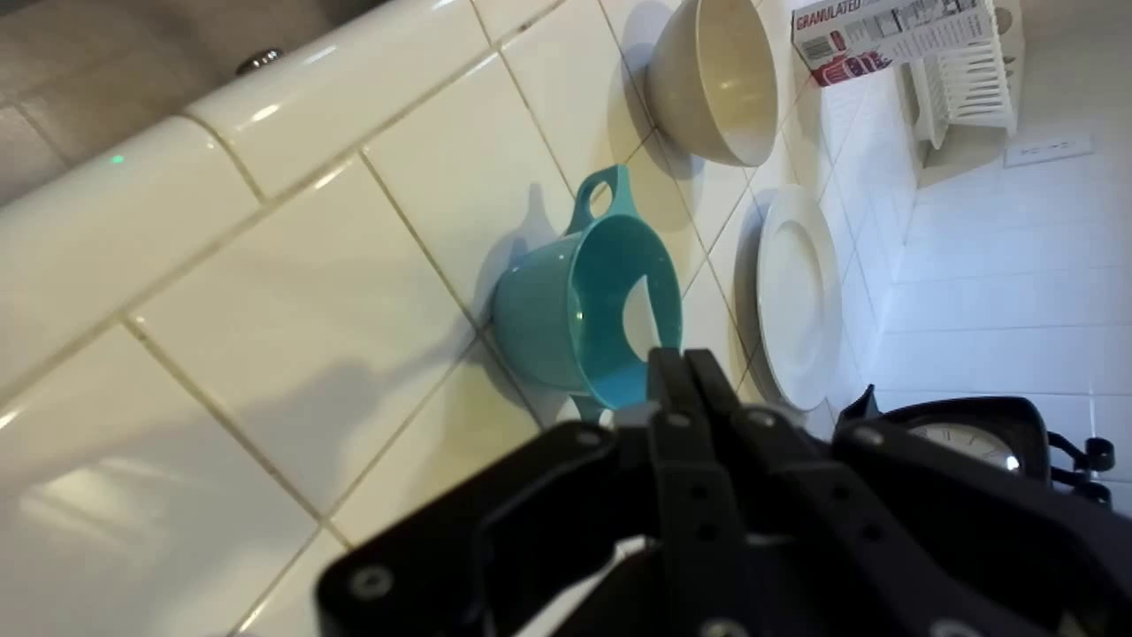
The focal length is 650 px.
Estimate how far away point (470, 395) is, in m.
0.31
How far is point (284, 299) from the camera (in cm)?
24.2
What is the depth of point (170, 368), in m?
0.21
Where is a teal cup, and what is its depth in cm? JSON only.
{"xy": [568, 284], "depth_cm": 27.6}
